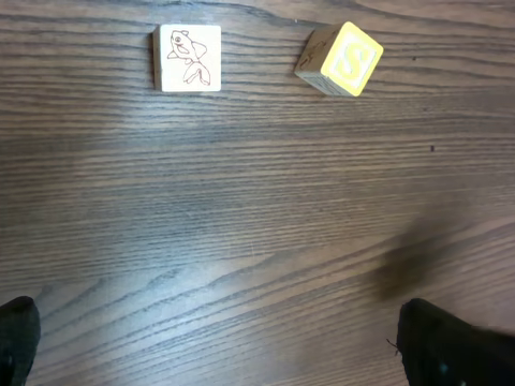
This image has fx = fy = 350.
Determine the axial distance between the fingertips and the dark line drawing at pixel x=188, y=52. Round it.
4 inches

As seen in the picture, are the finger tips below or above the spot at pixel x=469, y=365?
above

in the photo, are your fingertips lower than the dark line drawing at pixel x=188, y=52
yes

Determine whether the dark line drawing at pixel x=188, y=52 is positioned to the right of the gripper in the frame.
no

